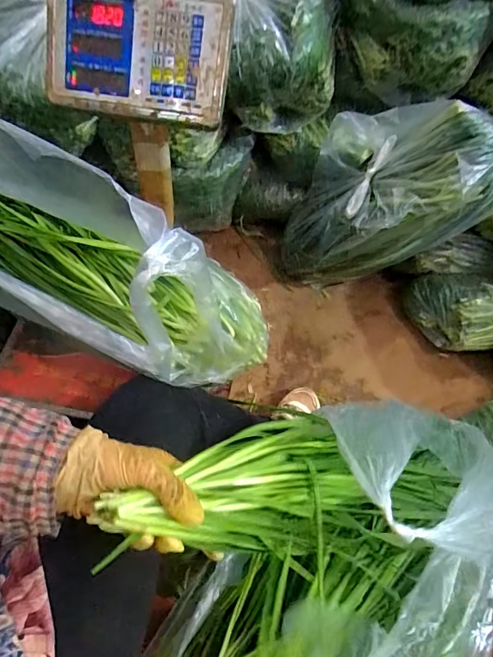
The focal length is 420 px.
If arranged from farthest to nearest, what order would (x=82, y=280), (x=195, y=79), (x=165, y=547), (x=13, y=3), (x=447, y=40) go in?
(x=13, y=3) > (x=447, y=40) > (x=195, y=79) > (x=82, y=280) > (x=165, y=547)

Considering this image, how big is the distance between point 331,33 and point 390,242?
0.403 metres

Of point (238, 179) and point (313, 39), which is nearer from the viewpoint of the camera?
point (313, 39)

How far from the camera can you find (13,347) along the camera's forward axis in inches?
24.82

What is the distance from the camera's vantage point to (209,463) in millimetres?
341

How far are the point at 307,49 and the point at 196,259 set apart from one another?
719mm

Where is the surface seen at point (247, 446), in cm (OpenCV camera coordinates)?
(0.0, 10.9, 36.9)

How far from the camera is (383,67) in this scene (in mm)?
898

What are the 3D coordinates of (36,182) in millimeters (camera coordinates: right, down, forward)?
(-245, -165, 507)

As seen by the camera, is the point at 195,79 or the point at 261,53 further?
the point at 261,53

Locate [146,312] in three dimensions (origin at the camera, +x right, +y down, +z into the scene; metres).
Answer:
(-0.076, -0.009, 0.319)

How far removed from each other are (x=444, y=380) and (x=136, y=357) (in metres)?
0.726

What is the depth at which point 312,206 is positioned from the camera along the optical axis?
983 millimetres

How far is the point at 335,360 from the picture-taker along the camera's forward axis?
927mm

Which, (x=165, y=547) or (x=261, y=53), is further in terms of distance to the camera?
(x=261, y=53)

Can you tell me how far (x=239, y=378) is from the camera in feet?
2.889

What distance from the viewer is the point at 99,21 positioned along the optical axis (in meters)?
0.616

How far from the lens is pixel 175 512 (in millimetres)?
299

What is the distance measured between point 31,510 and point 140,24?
59.6 centimetres

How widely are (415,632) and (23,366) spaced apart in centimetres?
60.7

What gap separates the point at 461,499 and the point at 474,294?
0.612m

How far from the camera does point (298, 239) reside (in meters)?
1.033

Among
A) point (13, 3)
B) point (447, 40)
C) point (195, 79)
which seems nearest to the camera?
point (195, 79)
